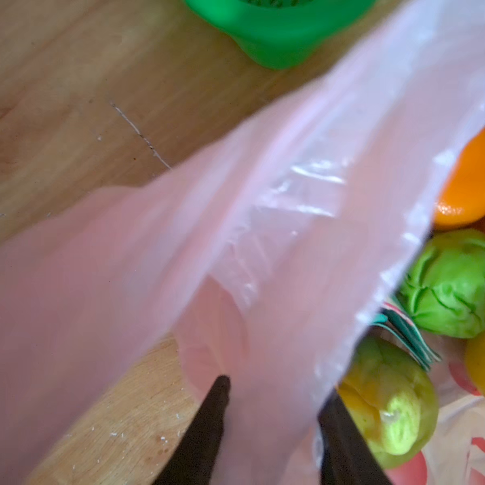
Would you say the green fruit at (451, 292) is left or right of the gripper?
right

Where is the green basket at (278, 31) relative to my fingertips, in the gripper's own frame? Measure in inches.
right: 0.2, then up: 4.3, then forward: 3.6

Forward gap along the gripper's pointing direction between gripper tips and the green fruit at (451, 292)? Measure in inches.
2.6

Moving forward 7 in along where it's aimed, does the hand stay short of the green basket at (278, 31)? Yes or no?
No

